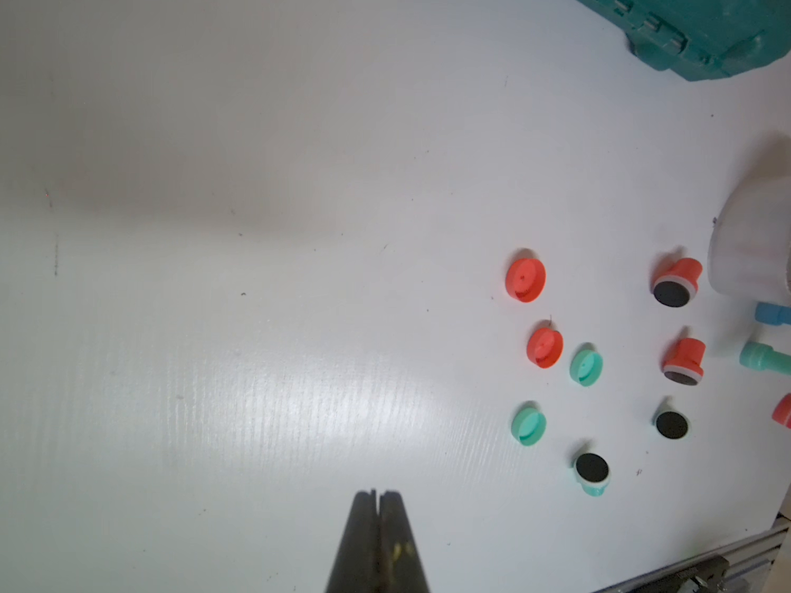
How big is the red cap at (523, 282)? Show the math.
Real span ≈ 2.7 cm
Edge pixels: (516, 298), (535, 259)
Span in pixels = √((535 − 516)² + (298 − 259)²) = 43 px
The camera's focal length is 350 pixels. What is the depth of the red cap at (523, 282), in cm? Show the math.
Depth = focal length × real span ÷ span in pixels = 350 × 2.7 ÷ 43 = 22.0 cm
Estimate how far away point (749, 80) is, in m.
0.270
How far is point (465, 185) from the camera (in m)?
0.199
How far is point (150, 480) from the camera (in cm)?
17.2
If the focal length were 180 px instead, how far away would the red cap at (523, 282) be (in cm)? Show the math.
Depth = focal length × real span ÷ span in pixels = 180 × 2.7 ÷ 43 = 11.3 cm
